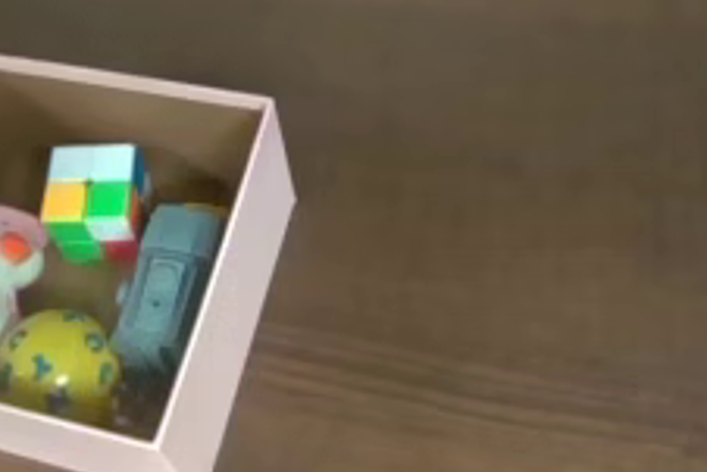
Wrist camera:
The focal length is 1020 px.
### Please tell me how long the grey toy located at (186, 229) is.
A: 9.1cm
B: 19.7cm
A

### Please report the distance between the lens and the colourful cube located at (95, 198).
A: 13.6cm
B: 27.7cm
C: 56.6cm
C

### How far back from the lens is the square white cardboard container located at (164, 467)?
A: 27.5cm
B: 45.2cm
B

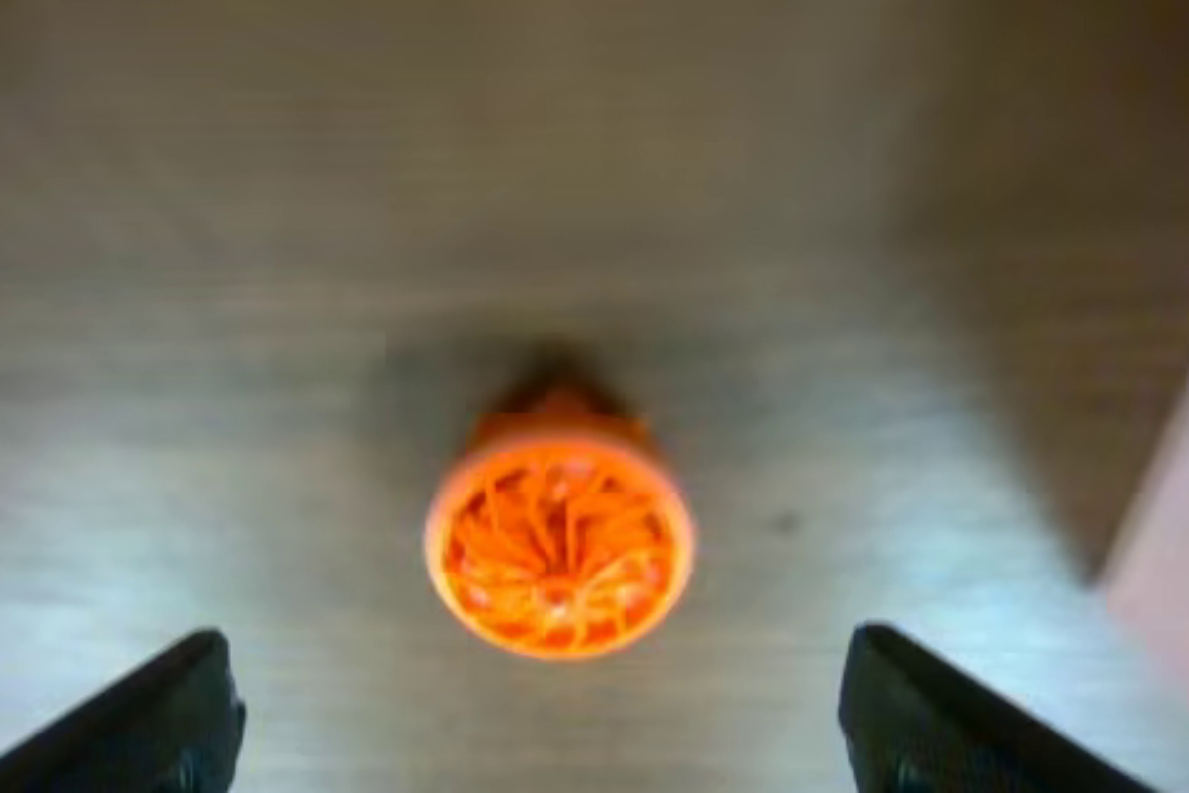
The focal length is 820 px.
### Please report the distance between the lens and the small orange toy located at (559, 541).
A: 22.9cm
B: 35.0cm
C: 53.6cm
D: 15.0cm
D

